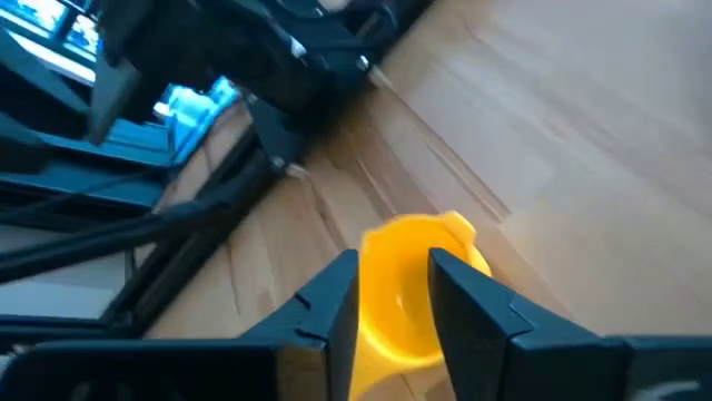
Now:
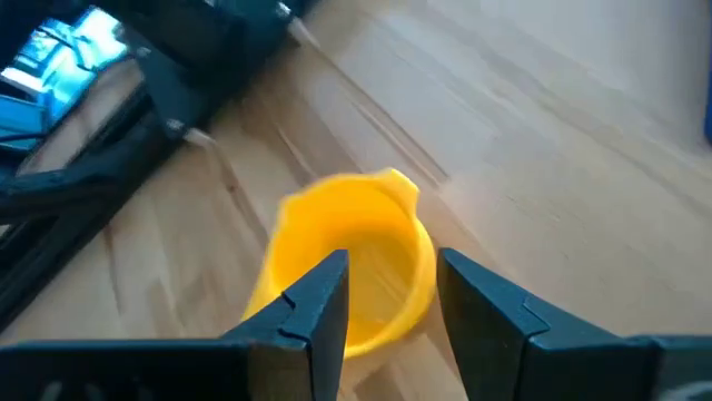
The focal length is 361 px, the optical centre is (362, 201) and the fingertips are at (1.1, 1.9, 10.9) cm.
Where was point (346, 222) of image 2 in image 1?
[416, 254]
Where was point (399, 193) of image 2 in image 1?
[459, 232]
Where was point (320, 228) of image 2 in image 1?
[395, 259]
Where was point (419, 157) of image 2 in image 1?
[483, 193]
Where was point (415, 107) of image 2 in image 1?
[479, 146]
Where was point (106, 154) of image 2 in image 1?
[225, 185]
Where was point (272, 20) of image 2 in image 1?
[354, 72]
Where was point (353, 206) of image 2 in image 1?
[422, 239]
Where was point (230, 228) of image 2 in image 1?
[324, 251]
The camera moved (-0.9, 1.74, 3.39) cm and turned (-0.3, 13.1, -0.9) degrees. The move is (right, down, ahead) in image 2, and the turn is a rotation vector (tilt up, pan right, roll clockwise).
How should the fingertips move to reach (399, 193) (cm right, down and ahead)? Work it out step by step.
Same point in image 1: (459, 232)
Lens distortion: small
With the camera's turn undone = (459, 232) rotated by (0.3, -13.1, 0.9) degrees = (374, 230)
Shift in y = 230 − 193 = 37 px
Pixels from centre = 230 − 201 = 29 px
Depth = (focal length × move down − pixels from centre × move ahead) / shift = (361 × 1.74 − 29 × 3.39) / 37 = (628.14 − 98.31) / 37 = 529.83 / 37 = 14.3 cm
Right of the camera = (x − centre x) × depth / focal length = (399 − 362) × 14.3 / 361 = 1.5 cm
Down from the camera = (y − centre y) × depth / focal length = (193 − 201) × 14.3 / 361 = -0.3 cm
From the fingertips = (right, down, depth) − fingertips = (1.5, -0.3, 14.3) − (1.1, 1.9, 10.9) = (0.4, -2.2, 3.4) cm
Between the fingers? no
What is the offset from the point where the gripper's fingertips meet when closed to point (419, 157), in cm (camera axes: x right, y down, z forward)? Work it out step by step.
Same point in image 1: (483, 193)
Lens distortion: small
With the camera's turn undone = (483, 193) rotated by (0.3, -13.1, 0.9) degrees = (396, 193)
Shift in y = 193 − 157 = 36 px
Pixels from centre = 193 − 201 = -8 px
Depth = (focal length × move down − pixels from centre × move ahead) / shift = (361 × 1.74 − (-8) × 3.39) / 36 = (628.14 − (-27.12)) / 36 = 655.26 / 36 = 18.2 cm
Right of the camera = (x − centre x) × depth / focal length = (419 − 362) × 18.2 / 361 = 2.9 cm
Down from the camera = (y − centre y) × depth / focal length = (157 − 201) × 18.2 / 361 = -2.2 cm
From the fingertips = (right, down, depth) − fingertips = (2.9, -2.2, 18.2) − (1.1, 1.9, 10.9) = (1.8, -4.1, 7.3) cm
Between the fingers? no
